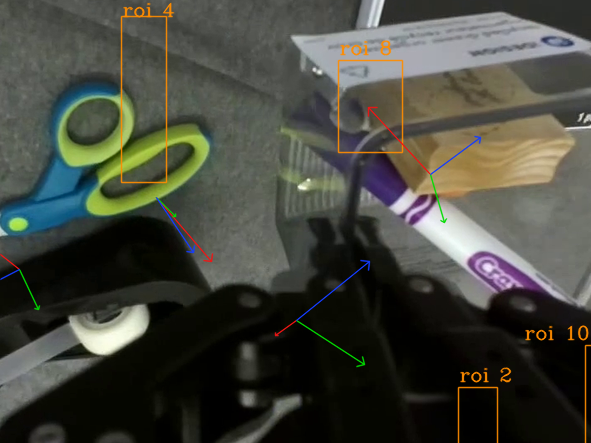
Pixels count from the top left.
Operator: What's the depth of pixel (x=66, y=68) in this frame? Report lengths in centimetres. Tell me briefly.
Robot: 29.2 cm from the camera.
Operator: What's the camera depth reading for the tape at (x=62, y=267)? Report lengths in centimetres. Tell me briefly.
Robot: About 35.2 cm.
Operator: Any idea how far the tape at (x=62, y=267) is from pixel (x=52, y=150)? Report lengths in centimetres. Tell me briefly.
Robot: They're about 7.3 cm apart.
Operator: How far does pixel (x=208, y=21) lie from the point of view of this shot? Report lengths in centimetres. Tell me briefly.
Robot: About 30.2 cm.
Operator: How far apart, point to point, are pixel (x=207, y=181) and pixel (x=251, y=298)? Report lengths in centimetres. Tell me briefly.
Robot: Close to 26.1 cm.
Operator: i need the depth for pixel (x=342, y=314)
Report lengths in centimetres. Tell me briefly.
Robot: Maybe 11.7 cm.
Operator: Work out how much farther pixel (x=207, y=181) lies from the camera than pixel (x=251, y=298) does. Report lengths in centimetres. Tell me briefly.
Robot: 25.4 cm.
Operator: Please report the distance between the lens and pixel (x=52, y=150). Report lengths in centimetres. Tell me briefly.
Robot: 32.0 cm, roughly.
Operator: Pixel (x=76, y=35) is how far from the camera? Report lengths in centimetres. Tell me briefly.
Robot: Approximately 28.3 cm.
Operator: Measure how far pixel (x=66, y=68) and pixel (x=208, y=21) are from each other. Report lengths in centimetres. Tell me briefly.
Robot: My estimate is 7.5 cm.
